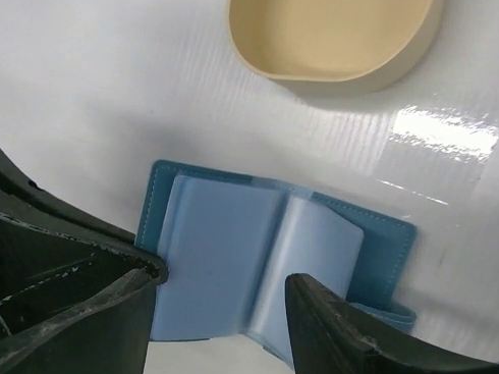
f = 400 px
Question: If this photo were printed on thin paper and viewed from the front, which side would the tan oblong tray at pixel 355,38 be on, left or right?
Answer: right

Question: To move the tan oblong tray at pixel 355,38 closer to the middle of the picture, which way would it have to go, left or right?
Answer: left

